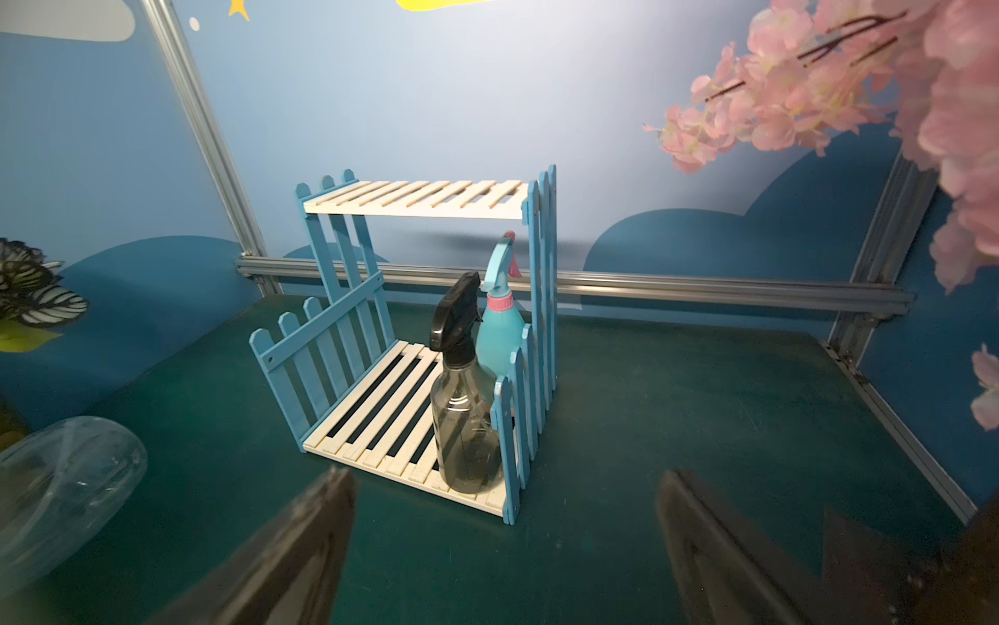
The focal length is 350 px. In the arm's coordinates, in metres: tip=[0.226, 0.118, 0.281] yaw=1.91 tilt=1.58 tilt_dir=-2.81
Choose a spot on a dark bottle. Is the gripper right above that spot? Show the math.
Dark bottle: at (464, 427)
Where the gripper would land: below the picture
Error right in the picture ≈ -0.054 m
Error up in the picture ≈ 0.201 m
Picture right, in the arm's axes = (cos(yaw), sin(yaw)) = (cos(1.91), sin(1.91)) = (-0.333, 0.943)
Picture up, in the arm's axes = (-sin(yaw), cos(yaw)) = (-0.943, -0.333)
Move = error right * picture right + error up * picture up = -0.054 * (-0.333, 0.943) + 0.201 * (-0.943, -0.333) = (-0.172, -0.118) m
Target = tip + move = (0.226, 0.118) + (-0.172, -0.118) = (0.054, 0.000) m
Length of the move = sqrt((-0.172)^2 + (-0.118)^2) = 0.209 m
Lined up (within 0.02 m)? 0.209 >= 0.02, so no
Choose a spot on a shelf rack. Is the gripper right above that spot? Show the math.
Shelf rack: at (422, 199)
Where the gripper would land: below the picture
Error right in the picture ≈ -0.089 m
Error up in the picture ≈ 0.337 m
Picture right, in the arm's axes = (cos(yaw), sin(yaw)) = (cos(1.91), sin(1.91)) = (-0.333, 0.943)
Picture up, in the arm's axes = (-sin(yaw), cos(yaw)) = (-0.943, -0.333)
Move = error right * picture right + error up * picture up = -0.089 * (-0.333, 0.943) + 0.337 * (-0.943, -0.333) = (-0.288, -0.196) m
Target = tip + move = (0.226, 0.118) + (-0.288, -0.196) = (-0.062, -0.078) m
Length of the move = sqrt((-0.288)^2 + (-0.196)^2) = 0.348 m
Lined up (within 0.02 m)? 0.348 >= 0.02, so no
